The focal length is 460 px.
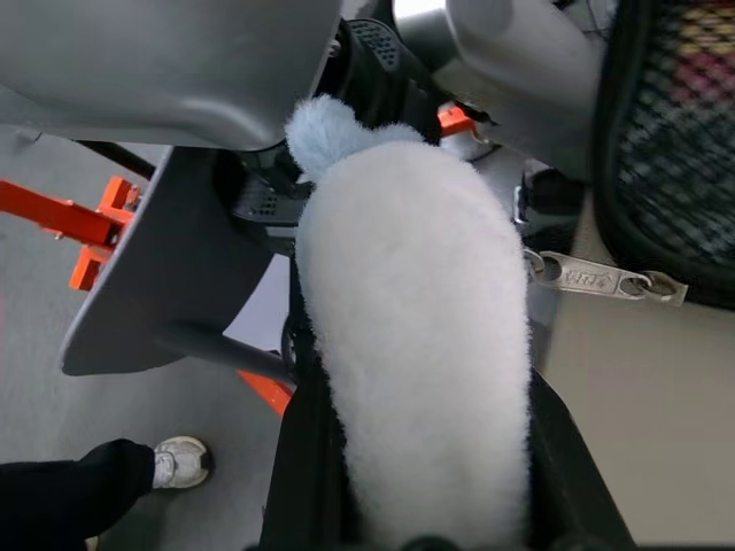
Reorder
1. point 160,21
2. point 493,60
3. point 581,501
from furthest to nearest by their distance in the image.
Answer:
point 493,60, point 160,21, point 581,501

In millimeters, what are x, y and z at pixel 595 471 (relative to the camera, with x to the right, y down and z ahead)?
(34, 28, 65)

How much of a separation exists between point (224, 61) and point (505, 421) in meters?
0.139

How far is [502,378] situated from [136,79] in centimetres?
14.8

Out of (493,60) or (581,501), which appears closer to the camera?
(581,501)

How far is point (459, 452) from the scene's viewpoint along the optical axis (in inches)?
2.41

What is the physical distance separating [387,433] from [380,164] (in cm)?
3.8

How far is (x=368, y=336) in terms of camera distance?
63mm

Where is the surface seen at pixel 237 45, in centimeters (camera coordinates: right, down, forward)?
(-4.0, -7.4, 14.5)

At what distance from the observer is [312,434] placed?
66mm

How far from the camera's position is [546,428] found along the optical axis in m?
0.067

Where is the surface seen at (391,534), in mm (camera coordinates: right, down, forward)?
(4, 36, 63)

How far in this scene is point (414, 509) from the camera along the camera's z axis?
0.062m

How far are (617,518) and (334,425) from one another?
0.132 ft

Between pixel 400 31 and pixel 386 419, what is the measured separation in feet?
0.847

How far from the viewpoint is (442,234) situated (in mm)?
62

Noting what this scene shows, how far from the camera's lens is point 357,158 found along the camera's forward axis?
0.068 metres

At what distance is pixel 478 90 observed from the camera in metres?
0.286

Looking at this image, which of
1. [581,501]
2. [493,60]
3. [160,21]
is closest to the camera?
[581,501]

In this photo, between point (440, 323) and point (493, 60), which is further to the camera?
point (493, 60)

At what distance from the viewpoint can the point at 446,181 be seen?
6.5 centimetres

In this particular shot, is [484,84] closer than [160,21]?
No

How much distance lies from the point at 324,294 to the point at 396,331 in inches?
0.49
